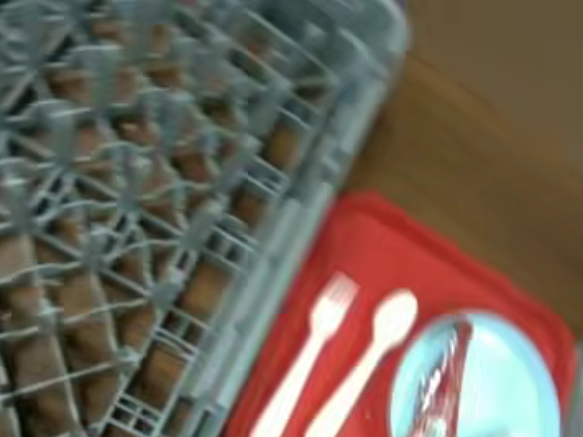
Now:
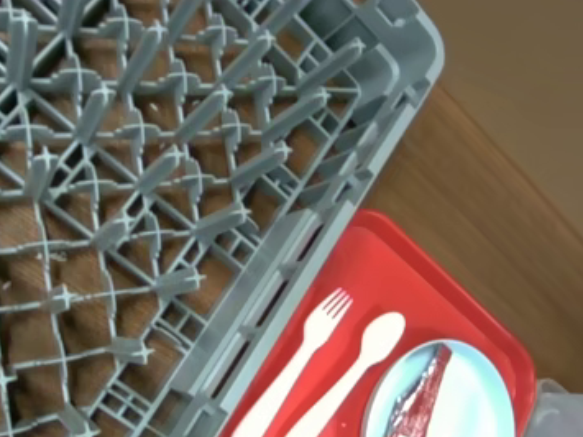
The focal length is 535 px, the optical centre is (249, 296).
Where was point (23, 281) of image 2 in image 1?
[22, 309]
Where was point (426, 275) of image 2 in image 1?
[433, 251]
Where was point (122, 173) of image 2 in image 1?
[106, 194]
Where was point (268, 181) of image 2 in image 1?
[252, 180]
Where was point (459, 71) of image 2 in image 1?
[435, 42]
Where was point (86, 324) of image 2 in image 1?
[88, 343]
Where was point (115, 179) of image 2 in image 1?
[98, 199]
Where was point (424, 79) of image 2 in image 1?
[389, 51]
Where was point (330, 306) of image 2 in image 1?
[336, 294]
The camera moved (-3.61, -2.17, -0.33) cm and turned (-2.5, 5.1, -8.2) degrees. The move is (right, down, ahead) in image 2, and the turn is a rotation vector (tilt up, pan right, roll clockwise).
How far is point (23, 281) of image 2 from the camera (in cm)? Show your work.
In image 1: (22, 309)
Lens distortion: small
With the camera's turn undone = (22, 309) rotated by (2.5, -5.1, 8.2) degrees = (-35, 248)
Disparity in x = -35 − 23 = -58 px
Pixels from centre = -35 − 249 = -284 px
Depth = (focal length × move right − pixels from centre × move ahead) / disparity = (535 × (-3.61) − (-284) × (-0.33)) / (-58) = (-1931.35 − 93.72) / (-58) = -2025.07 / (-58) = 34.9 cm
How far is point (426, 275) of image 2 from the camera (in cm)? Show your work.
In image 1: (433, 251)
Lens distortion: small
With the camera's turn undone = (433, 251) rotated by (2.5, -5.1, 8.2) degrees = (388, 252)
Disparity in x = 388 − 426 = -38 px
Pixels from centre = 388 − 249 = 139 px
Depth = (focal length × move right − pixels from centre × move ahead) / disparity = (535 × (-3.61) − 139 × (-0.33)) / (-38) = (-1931.35 − (-45.87)) / (-38) = -1885.48 / (-38) = 49.6 cm
